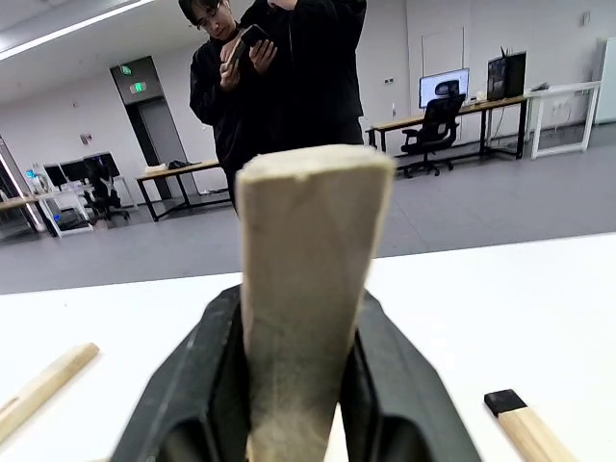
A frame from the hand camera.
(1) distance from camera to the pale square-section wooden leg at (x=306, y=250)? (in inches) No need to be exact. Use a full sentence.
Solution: The camera is separated from the pale square-section wooden leg at (x=306, y=250) by 2 in.
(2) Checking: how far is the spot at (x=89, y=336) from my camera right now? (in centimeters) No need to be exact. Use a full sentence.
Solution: In camera coordinates, the spot at (x=89, y=336) has a depth of 39 cm.
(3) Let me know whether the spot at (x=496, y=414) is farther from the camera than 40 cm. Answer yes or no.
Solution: No.
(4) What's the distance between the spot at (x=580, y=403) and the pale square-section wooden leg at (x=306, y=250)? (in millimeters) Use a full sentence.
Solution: A string stretched from the spot at (x=580, y=403) to the pale square-section wooden leg at (x=306, y=250) would measure 267 mm.
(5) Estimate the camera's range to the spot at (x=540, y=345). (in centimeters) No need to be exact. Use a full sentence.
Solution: From the lens, the spot at (x=540, y=345) is about 25 cm away.
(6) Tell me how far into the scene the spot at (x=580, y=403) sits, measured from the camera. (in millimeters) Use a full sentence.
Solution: Seen from the camera, the spot at (x=580, y=403) lies at a depth of 203 mm.
